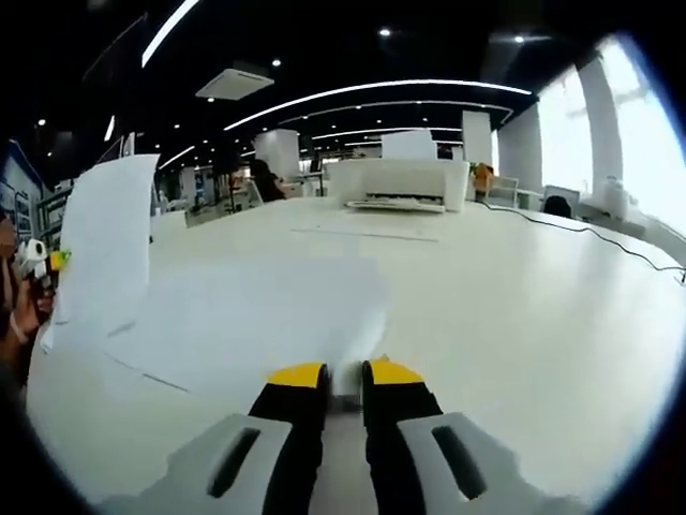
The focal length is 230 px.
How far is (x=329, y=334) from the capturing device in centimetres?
15.2

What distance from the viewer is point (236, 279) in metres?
0.248

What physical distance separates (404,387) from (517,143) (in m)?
6.033

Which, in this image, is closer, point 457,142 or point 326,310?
point 326,310

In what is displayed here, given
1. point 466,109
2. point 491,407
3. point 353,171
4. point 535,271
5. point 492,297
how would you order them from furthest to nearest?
point 466,109, point 353,171, point 535,271, point 492,297, point 491,407

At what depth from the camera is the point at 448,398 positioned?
92mm

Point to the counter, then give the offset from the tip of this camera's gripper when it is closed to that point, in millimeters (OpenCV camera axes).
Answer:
(515, 302), offset (147, -17, 35)

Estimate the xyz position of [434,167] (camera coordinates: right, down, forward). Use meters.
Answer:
(0.250, -0.255, 0.549)

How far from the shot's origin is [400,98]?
402.7cm

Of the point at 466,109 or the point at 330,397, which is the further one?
the point at 466,109

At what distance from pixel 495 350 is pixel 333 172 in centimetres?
66.1

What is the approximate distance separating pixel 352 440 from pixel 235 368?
0.282 ft

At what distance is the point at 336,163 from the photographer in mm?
650

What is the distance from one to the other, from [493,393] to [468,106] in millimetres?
5972

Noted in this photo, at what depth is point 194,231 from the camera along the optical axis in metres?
0.587

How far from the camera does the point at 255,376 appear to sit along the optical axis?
4.59 inches

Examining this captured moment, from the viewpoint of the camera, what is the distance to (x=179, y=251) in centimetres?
38.8

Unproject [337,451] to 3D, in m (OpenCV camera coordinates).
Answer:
(-0.003, 0.083, 0.073)
